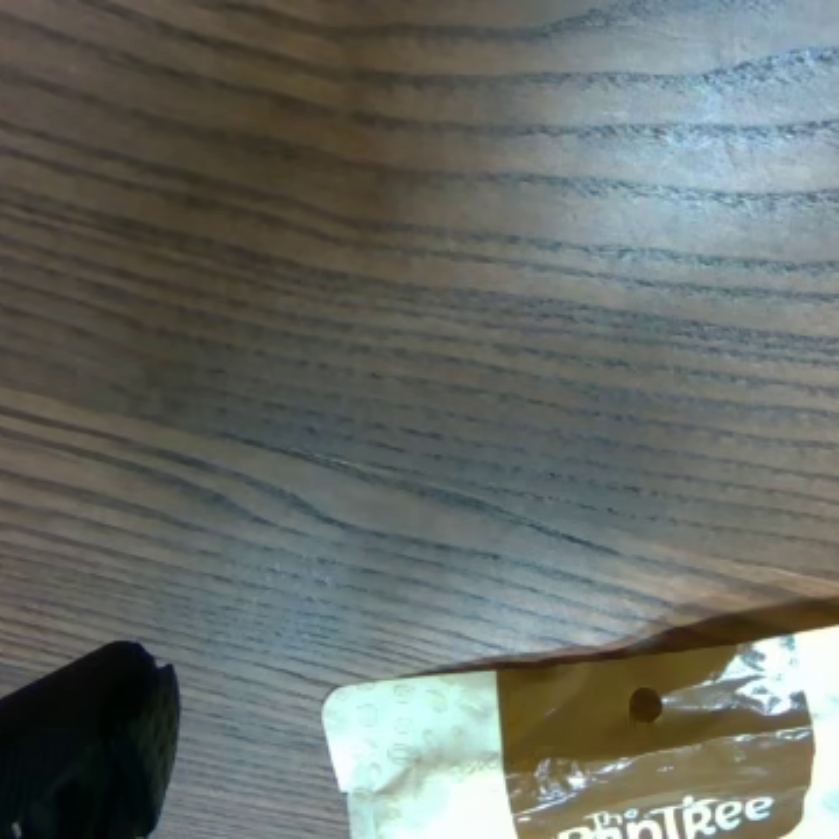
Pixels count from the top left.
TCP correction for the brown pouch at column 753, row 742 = right: 53 mm and down: 69 mm
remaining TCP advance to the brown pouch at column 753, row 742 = 51 mm
